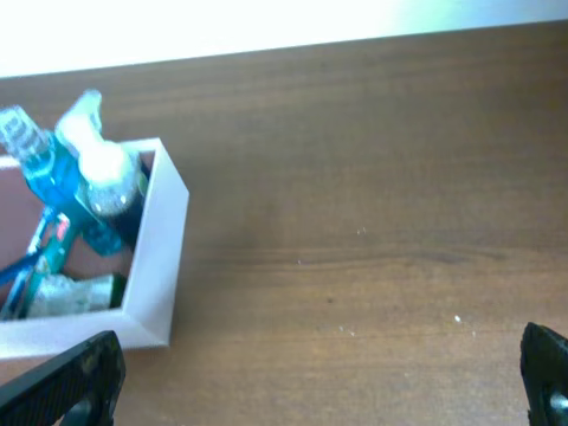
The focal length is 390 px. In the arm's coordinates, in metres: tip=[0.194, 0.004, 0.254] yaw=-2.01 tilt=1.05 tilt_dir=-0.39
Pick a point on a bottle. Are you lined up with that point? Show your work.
Bottle: at (111, 167)
Where the gripper would land if it went straight down: below the image
Offset right in the image ≈ -0.190 m
Offset up in the image ≈ 0.206 m
Image right, in the arm's axes = (cos(yaw), sin(yaw)) = (cos(-2.01), sin(-2.01)) = (-0.425, -0.905)
Image up, in the arm's axes = (-sin(yaw), cos(yaw)) = (0.905, -0.425)
Move = offset right × image right + offset up × image up = -0.190 × (-0.425, -0.905) + 0.206 × (0.905, -0.425) = (0.267, 0.084) m
Goal = tip + move = (0.194, 0.004) + (0.267, 0.084) = (0.461, 0.088) m
Distance to move = √(0.267² + 0.084²) = 0.280 m
Lined up (within 0.02 m)? 0.280 ≥ 0.02, so no
